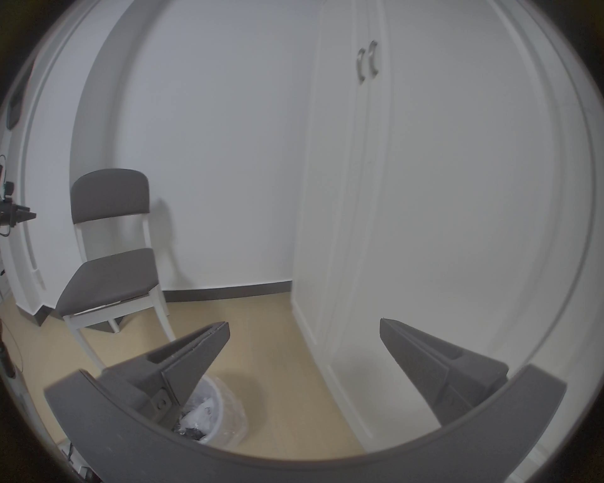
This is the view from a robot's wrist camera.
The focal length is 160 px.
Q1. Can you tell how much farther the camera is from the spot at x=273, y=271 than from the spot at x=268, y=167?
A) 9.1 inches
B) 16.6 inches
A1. A

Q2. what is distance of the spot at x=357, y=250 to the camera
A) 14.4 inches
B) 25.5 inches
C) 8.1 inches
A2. A

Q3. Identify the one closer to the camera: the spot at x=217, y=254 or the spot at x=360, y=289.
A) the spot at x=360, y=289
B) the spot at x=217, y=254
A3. A

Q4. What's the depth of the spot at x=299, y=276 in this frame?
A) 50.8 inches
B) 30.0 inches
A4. B

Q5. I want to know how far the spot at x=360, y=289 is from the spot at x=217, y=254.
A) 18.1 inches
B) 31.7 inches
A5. B

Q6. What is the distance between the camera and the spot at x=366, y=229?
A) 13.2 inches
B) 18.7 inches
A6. A

